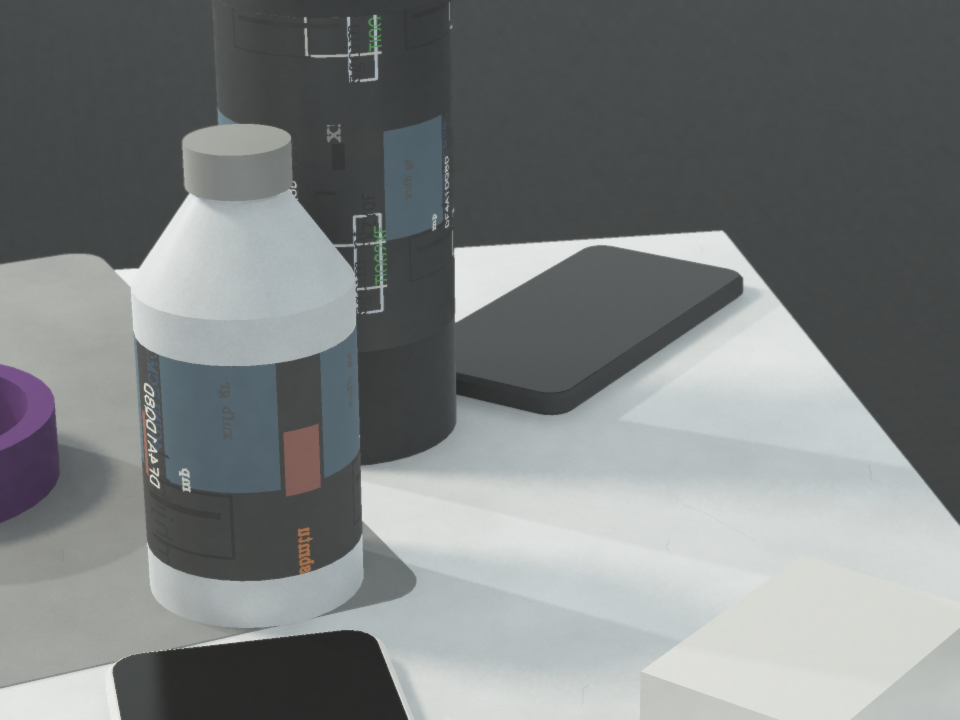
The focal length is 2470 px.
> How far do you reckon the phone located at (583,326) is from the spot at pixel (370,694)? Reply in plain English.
The segment joining the phone located at (583,326) and the spot at pixel (370,694) has a length of 27.5 centimeters.
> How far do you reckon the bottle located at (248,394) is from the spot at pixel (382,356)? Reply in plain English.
The segment joining the bottle located at (248,394) and the spot at pixel (382,356) has a length of 12.3 centimeters.
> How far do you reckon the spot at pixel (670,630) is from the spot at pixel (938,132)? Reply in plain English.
The segment joining the spot at pixel (670,630) and the spot at pixel (938,132) has a length of 279.0 centimeters.
